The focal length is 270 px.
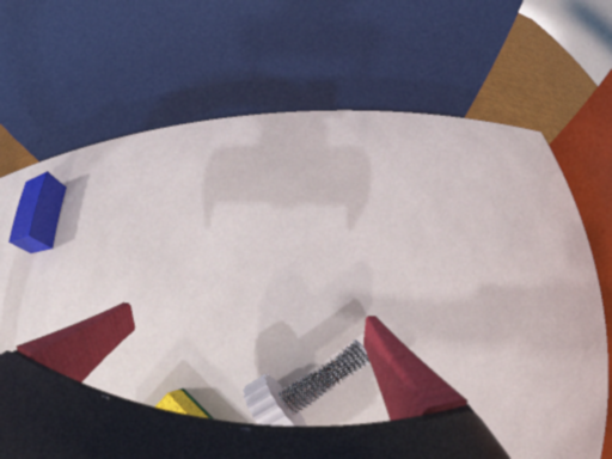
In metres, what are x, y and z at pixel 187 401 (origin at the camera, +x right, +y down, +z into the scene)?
(-0.085, 0.123, 0.153)

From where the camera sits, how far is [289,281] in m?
0.203

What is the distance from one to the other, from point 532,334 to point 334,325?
19.3cm

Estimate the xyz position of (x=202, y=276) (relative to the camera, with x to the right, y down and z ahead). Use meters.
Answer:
(-0.083, 0.038, 0.204)

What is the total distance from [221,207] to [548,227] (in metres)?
0.346

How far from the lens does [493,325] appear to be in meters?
0.182

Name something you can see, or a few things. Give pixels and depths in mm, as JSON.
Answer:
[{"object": "bolt", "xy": [301, 390], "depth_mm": 145}, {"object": "block", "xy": [37, 214], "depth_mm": 192}]

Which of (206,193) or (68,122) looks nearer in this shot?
(206,193)

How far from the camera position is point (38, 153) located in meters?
0.459

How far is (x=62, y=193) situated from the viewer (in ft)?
0.776

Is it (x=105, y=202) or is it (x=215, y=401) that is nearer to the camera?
(x=215, y=401)

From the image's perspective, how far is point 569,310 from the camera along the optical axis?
0.179m

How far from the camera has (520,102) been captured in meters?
1.364

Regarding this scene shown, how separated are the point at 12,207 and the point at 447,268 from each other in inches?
22.93

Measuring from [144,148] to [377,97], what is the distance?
413mm

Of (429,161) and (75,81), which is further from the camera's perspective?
(75,81)

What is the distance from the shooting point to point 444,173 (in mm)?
241

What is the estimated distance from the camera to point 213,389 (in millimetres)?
169
